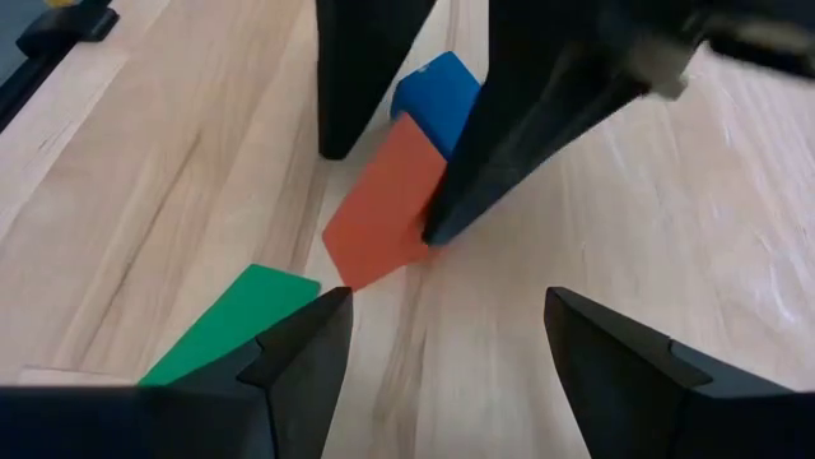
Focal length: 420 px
### If the image were flipped top-to-bottom, would the green block at (270,292) lie to the right or left of the blue block at (437,91)?
left

### To slide the green block at (270,292) away from the blue block at (437,91), which way should I push it, right or left, from the camera's view?
left

